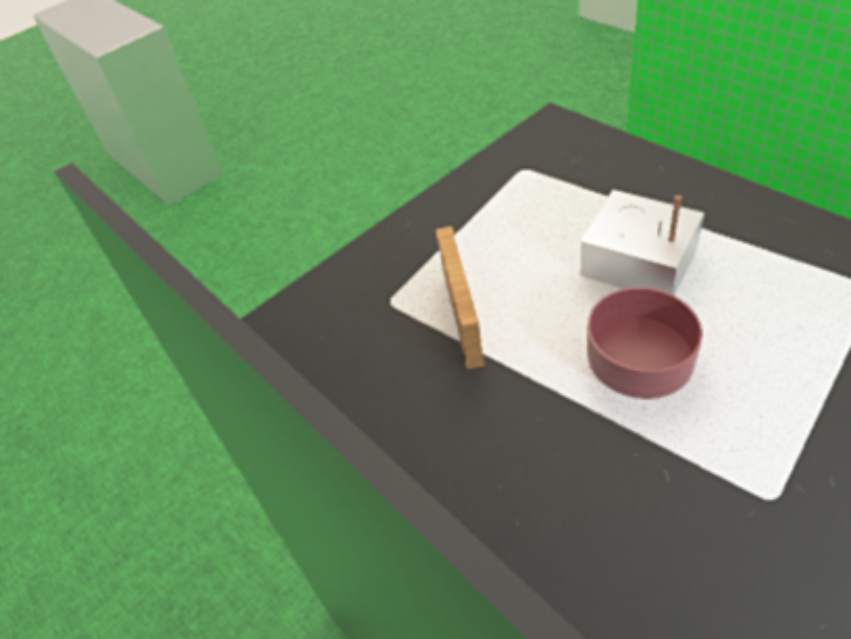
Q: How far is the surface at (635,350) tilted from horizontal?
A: 0°.
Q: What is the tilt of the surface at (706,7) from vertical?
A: 0°.
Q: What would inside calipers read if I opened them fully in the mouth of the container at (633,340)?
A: 12.0 centimeters.
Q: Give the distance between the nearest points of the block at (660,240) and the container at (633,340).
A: 3.2 centimeters.
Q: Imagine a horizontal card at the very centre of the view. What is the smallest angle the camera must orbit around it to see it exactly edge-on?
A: 48°.
